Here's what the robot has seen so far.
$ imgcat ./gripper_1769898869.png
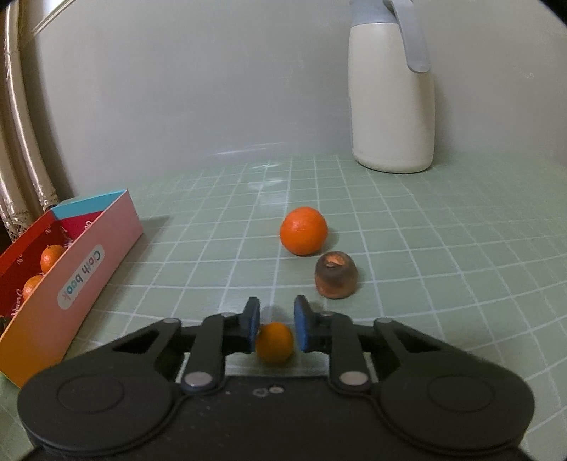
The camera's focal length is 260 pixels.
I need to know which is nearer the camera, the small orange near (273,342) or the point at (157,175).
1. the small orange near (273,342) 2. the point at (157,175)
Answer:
1. the small orange near (273,342)
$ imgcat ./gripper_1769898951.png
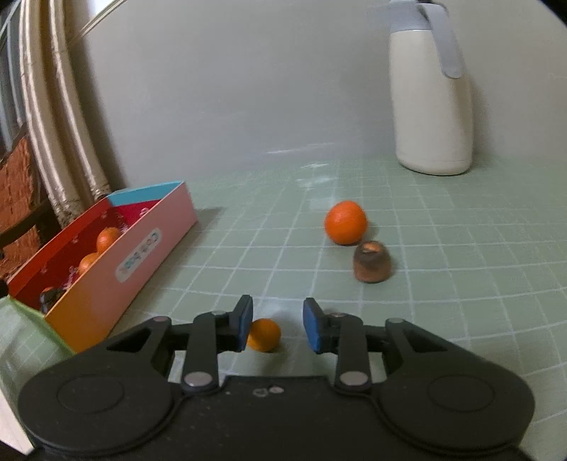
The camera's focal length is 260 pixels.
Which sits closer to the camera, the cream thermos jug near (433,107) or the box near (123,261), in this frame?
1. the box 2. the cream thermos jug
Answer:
1. the box
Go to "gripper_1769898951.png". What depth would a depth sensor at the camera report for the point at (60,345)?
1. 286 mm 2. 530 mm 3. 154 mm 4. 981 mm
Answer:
3. 154 mm
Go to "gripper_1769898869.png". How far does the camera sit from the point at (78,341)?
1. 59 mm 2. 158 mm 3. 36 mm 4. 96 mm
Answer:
2. 158 mm
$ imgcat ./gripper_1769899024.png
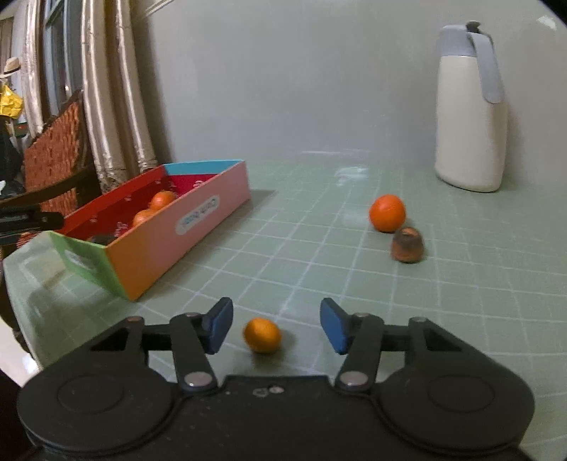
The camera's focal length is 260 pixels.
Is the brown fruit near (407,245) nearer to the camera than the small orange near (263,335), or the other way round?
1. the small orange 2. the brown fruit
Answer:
1. the small orange
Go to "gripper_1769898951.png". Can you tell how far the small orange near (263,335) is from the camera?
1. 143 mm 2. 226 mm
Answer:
1. 143 mm
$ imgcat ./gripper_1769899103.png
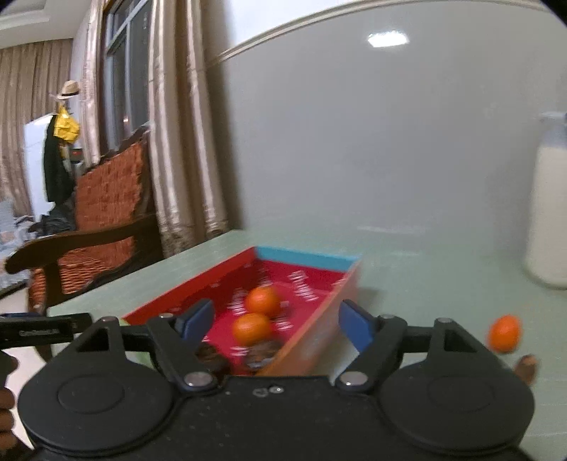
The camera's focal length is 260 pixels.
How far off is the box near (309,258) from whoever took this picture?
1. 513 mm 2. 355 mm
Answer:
2. 355 mm
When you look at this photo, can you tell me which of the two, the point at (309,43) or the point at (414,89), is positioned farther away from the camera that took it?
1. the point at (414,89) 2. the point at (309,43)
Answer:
2. the point at (309,43)
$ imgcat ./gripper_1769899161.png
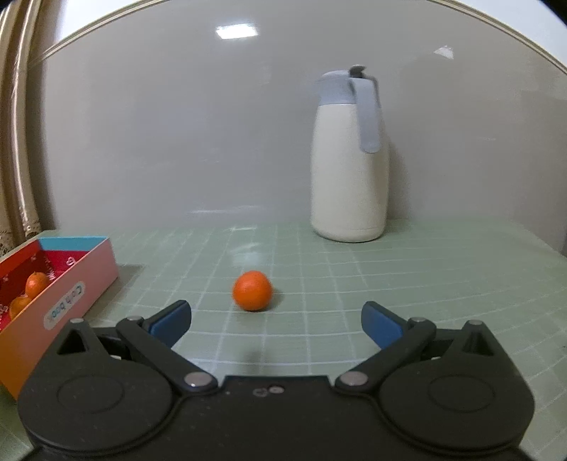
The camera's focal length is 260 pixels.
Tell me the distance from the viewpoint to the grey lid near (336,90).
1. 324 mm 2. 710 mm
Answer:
1. 324 mm
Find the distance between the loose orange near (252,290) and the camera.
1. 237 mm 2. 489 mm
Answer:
1. 237 mm
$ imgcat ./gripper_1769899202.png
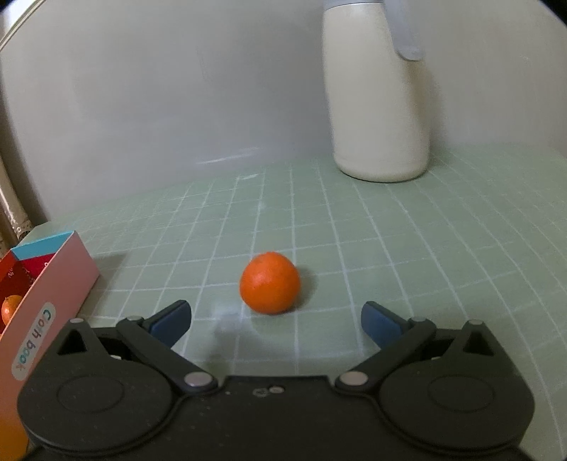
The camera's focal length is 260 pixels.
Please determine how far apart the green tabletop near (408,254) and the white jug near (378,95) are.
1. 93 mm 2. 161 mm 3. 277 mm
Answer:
2. 161 mm
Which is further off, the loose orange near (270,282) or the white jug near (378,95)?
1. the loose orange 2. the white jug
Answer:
2. the white jug
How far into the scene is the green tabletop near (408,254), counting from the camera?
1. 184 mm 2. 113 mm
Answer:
1. 184 mm
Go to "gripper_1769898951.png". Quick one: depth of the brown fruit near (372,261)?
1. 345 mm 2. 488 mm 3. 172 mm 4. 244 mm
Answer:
3. 172 mm
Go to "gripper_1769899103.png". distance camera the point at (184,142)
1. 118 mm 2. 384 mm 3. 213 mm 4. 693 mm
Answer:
4. 693 mm
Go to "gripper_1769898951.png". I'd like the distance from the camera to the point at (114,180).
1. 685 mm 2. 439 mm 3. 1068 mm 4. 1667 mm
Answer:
1. 685 mm
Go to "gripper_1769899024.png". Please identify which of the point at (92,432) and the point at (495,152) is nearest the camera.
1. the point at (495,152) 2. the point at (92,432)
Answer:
2. the point at (92,432)
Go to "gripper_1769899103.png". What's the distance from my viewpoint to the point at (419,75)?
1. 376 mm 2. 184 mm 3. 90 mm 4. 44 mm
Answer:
1. 376 mm
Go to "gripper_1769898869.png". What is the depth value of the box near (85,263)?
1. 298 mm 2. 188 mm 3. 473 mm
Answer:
2. 188 mm
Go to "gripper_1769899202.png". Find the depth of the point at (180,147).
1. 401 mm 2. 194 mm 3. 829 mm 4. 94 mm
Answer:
1. 401 mm
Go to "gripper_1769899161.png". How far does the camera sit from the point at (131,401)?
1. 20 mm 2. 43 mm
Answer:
2. 43 mm
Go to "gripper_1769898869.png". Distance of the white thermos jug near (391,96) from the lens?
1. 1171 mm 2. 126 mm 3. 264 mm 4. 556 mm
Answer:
3. 264 mm
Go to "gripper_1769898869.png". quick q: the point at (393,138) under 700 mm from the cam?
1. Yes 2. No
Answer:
1. Yes
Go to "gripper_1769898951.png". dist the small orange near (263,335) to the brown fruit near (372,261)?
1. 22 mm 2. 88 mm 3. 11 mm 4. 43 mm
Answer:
2. 88 mm
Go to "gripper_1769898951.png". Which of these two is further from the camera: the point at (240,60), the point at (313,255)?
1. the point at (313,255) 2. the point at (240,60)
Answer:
2. the point at (240,60)
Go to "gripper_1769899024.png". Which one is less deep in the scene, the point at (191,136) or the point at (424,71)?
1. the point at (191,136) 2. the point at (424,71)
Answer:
2. the point at (424,71)
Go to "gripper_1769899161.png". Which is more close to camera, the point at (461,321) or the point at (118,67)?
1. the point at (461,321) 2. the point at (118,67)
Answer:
1. the point at (461,321)
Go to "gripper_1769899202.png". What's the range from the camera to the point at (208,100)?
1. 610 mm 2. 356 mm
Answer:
2. 356 mm
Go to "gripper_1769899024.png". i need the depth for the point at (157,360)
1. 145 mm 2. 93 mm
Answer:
1. 145 mm
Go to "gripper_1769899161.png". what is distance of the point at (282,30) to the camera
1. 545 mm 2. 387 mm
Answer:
2. 387 mm
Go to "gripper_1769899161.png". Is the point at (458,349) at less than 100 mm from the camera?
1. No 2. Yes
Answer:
2. Yes
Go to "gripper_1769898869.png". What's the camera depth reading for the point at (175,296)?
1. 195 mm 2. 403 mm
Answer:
1. 195 mm
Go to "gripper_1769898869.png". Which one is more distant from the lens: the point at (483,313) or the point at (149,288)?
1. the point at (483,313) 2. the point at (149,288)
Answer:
2. the point at (149,288)
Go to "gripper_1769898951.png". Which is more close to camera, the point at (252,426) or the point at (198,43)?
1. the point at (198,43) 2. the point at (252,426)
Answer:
2. the point at (252,426)
